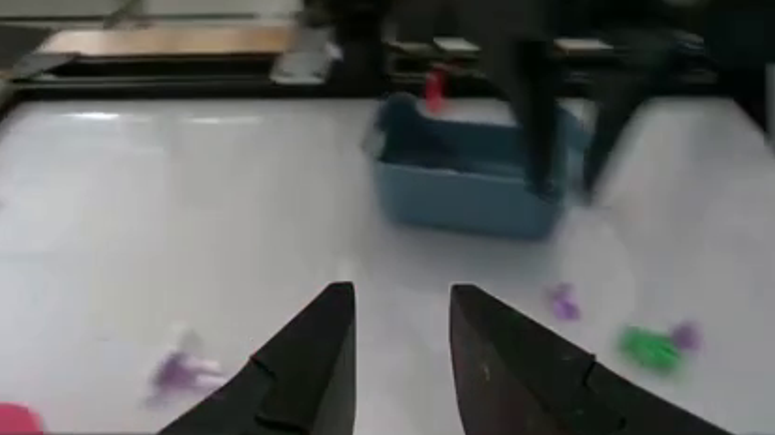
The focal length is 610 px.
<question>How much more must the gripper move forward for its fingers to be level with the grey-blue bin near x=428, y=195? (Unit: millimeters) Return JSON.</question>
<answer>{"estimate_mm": 309}</answer>
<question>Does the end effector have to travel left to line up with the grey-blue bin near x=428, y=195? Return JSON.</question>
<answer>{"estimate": false}</answer>
